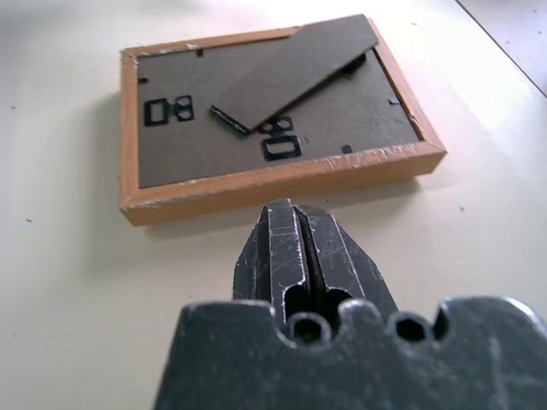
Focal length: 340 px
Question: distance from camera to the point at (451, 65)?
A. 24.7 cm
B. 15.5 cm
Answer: A

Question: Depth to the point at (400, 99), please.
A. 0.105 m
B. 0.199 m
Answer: B

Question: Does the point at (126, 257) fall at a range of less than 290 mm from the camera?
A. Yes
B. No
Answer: A

